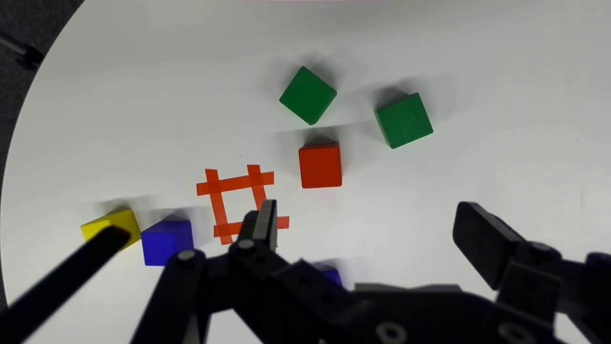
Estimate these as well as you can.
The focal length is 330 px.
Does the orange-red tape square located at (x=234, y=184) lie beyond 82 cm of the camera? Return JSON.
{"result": false}
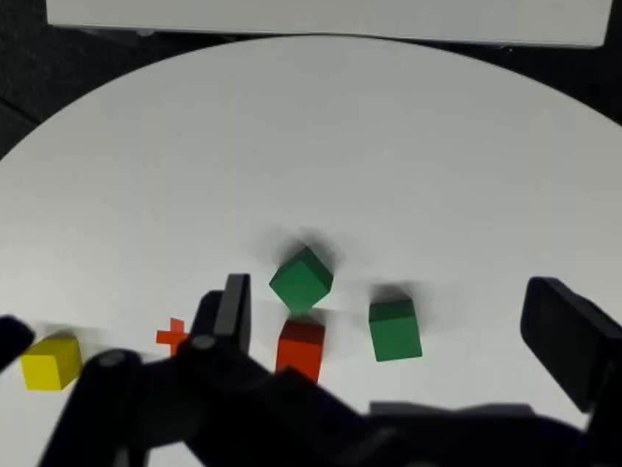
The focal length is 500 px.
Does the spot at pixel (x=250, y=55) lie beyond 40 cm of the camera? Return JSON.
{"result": true}
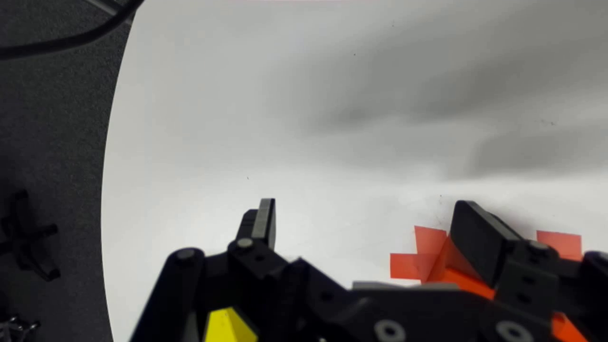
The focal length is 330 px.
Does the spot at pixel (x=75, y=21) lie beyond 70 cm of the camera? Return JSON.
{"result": true}
